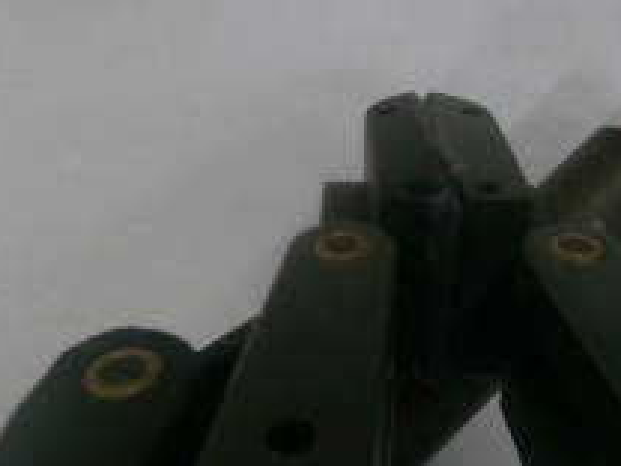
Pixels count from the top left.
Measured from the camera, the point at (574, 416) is 2.6 inches away.
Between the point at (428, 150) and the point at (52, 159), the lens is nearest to the point at (428, 150).
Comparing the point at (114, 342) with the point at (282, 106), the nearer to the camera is the point at (114, 342).
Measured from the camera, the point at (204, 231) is 4.4 inches away.
